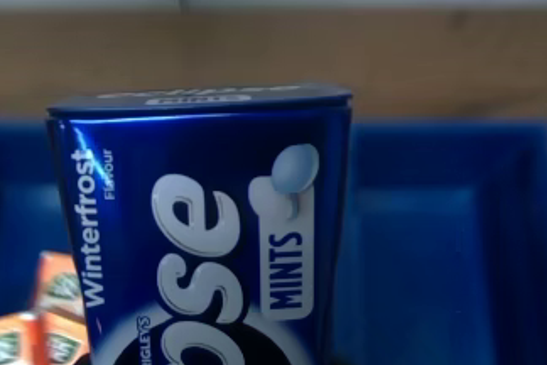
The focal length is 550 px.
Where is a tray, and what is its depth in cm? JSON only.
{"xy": [458, 244], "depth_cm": 33.1}
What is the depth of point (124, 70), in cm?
38.3
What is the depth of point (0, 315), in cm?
31.9
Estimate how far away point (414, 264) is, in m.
0.328
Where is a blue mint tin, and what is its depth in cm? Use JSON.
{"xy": [205, 286], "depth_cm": 6.8}
